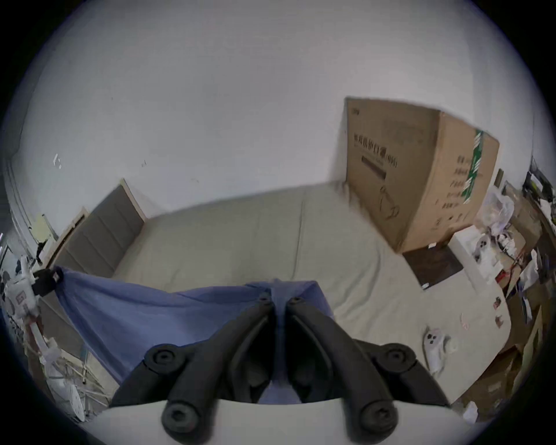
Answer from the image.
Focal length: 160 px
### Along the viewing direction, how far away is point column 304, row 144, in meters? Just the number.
0.815

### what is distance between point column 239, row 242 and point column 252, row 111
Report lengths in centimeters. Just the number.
63.4

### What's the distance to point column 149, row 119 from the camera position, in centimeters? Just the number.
62.1

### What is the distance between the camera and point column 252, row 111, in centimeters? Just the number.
68.9

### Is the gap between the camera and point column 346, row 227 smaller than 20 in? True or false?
False.

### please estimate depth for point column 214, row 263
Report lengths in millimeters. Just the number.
603

